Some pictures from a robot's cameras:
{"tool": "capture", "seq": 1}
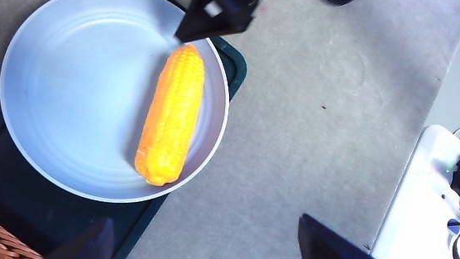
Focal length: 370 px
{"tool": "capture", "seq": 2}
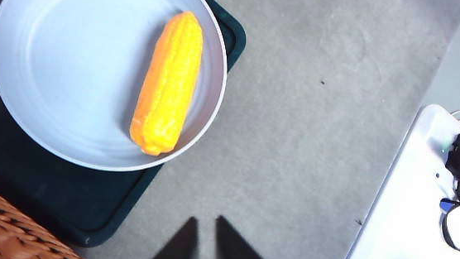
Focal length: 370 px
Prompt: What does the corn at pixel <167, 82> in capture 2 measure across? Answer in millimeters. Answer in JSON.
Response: {"estimate_mm": 46}

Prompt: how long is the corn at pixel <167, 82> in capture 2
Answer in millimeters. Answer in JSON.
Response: {"estimate_mm": 140}

